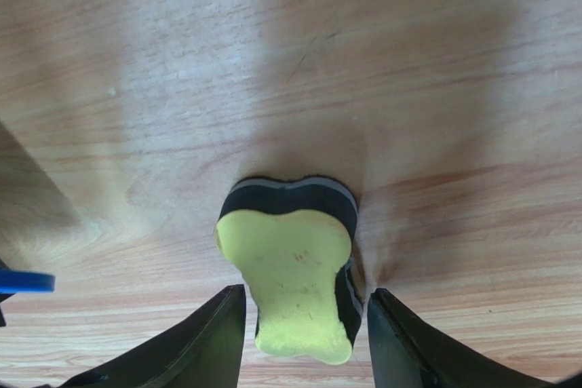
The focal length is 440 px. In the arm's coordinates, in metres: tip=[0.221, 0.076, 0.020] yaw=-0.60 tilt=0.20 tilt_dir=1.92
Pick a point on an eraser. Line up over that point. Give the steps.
Eraser: at (290, 259)
Where the gripper would land: (303, 293)
Offset right in the picture ≈ -0.001 m
Offset up in the picture ≈ 0.030 m
Picture right, in the arm's axes = (cos(yaw), sin(yaw)) = (cos(-0.60), sin(-0.60)) = (0.825, -0.565)
Picture up, in the arm's axes = (-sin(yaw), cos(yaw)) = (0.565, 0.825)
Move = offset right * picture right + offset up * picture up = -0.001 * (0.825, -0.565) + 0.030 * (0.565, 0.825) = (0.016, 0.025) m
New position = tip + move = (0.221, 0.076) + (0.016, 0.025) = (0.237, 0.101) m
Length of the move = sqrt(0.016^2 + 0.025^2) = 0.030 m
Lined up to begin with (within 0.02 m)? 0.030 >= 0.02, so no
